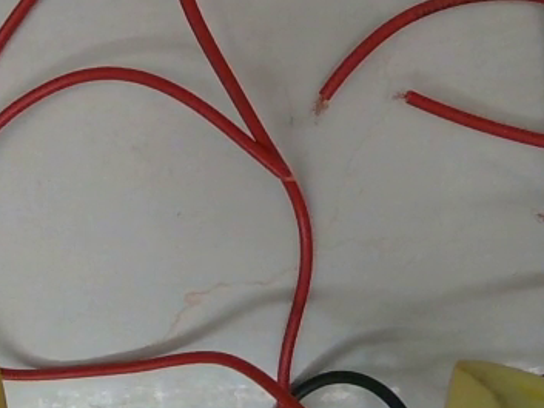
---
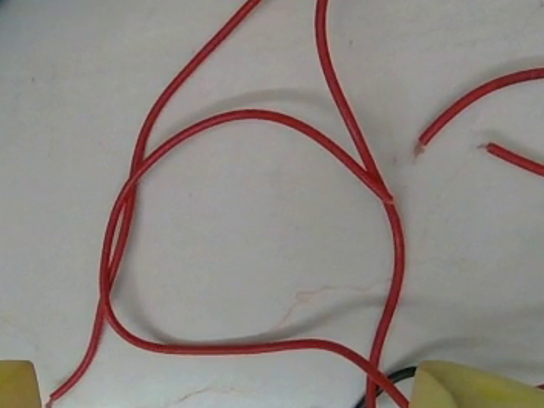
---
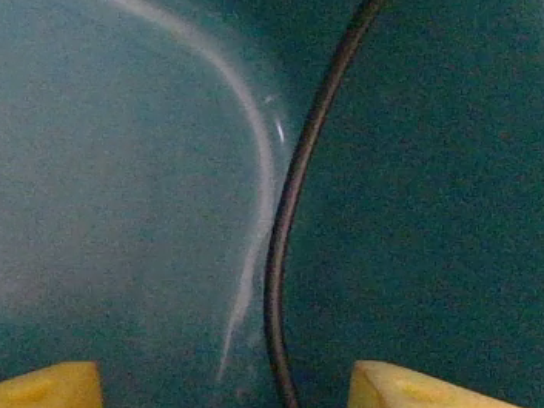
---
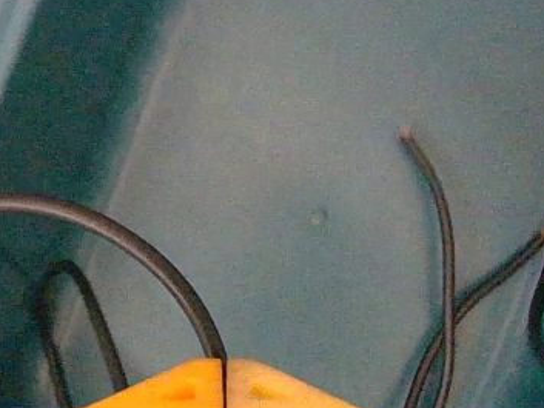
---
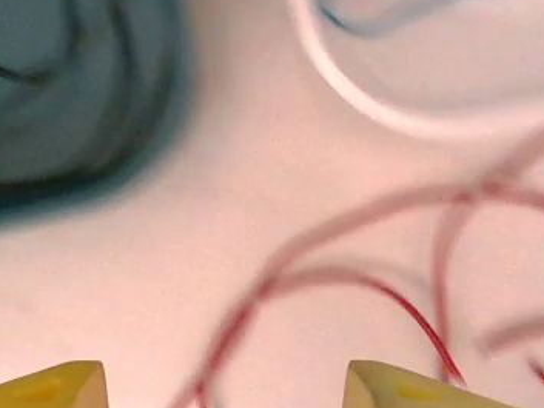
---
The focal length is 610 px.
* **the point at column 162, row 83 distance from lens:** 26 centimeters
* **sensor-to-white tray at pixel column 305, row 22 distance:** 26 centimeters
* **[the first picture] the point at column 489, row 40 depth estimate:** 14 centimeters
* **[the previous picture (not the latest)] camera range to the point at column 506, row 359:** 18 centimeters
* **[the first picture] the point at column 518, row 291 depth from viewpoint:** 16 centimeters
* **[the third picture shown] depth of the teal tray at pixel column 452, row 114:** 11 centimeters
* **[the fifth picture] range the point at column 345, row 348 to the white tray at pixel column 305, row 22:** 14 centimeters
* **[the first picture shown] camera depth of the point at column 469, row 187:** 15 centimeters
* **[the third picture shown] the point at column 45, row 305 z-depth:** 11 centimeters
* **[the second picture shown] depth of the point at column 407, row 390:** 21 centimeters
